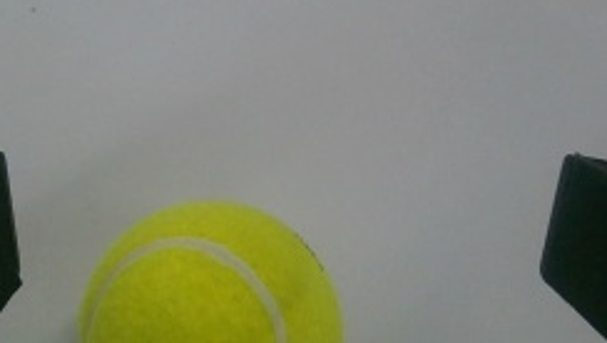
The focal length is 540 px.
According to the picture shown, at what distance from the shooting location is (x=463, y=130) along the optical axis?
251mm

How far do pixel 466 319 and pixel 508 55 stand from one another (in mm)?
139

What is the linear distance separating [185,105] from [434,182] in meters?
0.107

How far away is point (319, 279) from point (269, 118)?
9.6 cm

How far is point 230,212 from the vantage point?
131mm

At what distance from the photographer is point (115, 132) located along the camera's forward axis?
18.7cm

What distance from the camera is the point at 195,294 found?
0.112 meters

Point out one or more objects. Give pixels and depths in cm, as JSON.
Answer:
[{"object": "ball", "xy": [215, 329], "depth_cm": 11.1}]

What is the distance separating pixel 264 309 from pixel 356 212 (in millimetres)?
101

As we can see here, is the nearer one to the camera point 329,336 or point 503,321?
point 329,336

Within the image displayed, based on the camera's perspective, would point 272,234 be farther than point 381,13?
No

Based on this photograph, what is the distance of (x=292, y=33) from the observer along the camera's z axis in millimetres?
238

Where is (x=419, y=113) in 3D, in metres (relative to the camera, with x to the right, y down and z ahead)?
(0.049, -0.026, 0.245)

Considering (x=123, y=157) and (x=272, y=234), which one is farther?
(x=123, y=157)

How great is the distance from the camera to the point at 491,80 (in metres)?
0.271

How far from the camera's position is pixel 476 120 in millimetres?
256

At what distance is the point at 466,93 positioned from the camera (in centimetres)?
26.1

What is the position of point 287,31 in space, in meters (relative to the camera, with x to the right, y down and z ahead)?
(-0.008, -0.062, 0.237)
